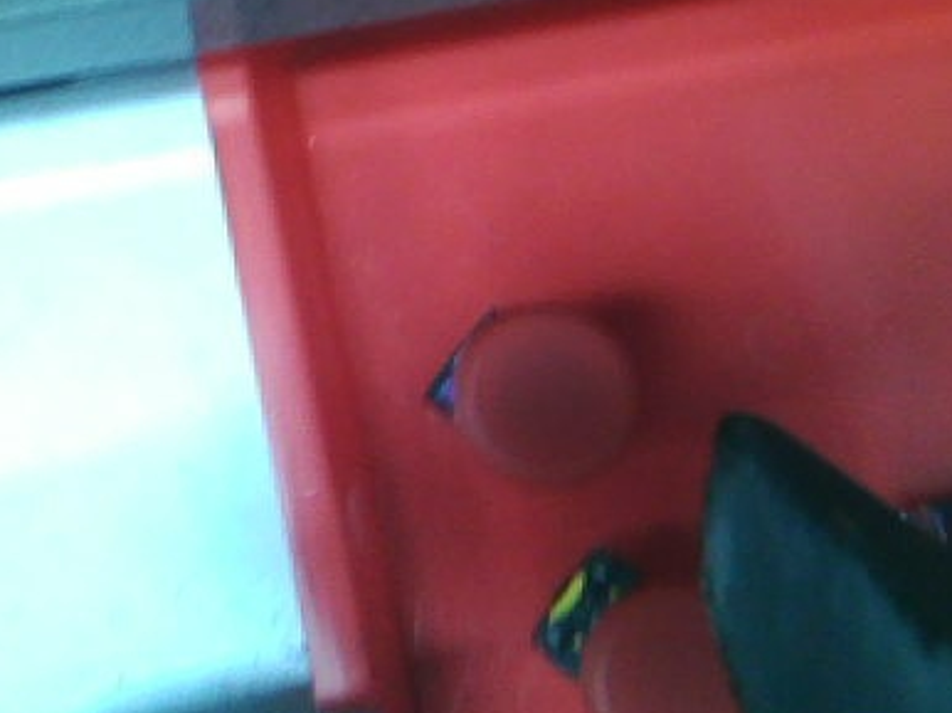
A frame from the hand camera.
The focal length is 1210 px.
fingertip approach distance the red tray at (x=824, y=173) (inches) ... 8.3
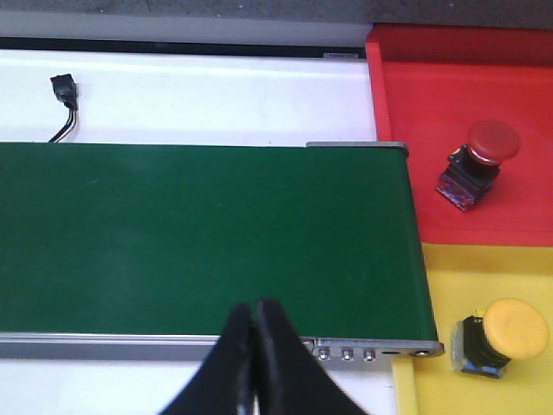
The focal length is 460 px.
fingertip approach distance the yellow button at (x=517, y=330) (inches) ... 5.4
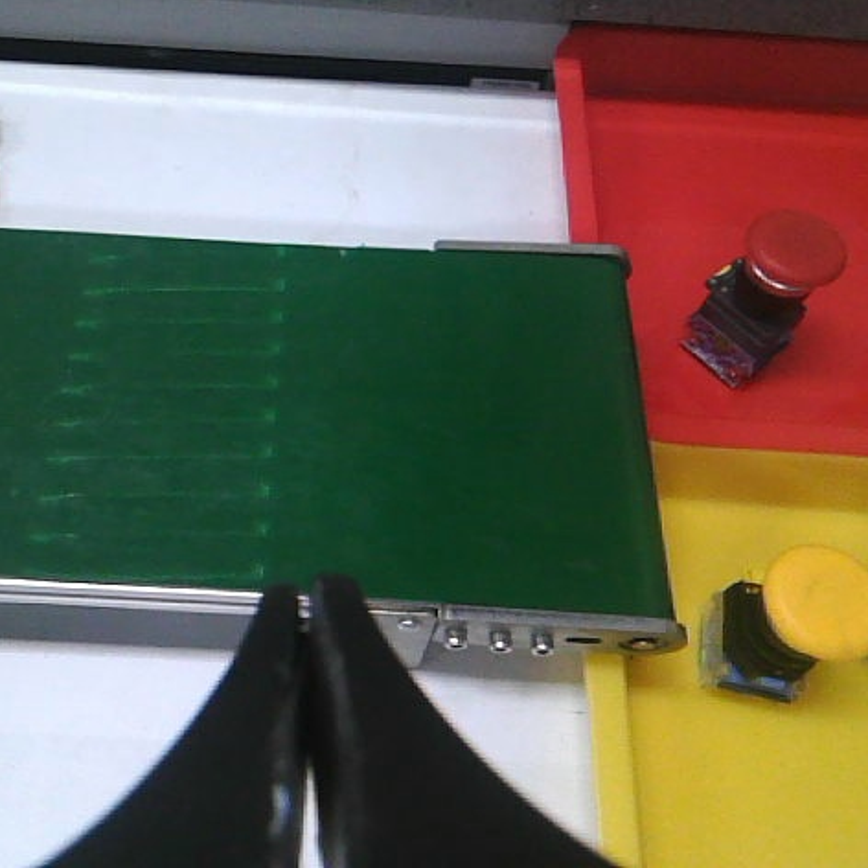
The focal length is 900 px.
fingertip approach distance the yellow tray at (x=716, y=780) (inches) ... 6.5
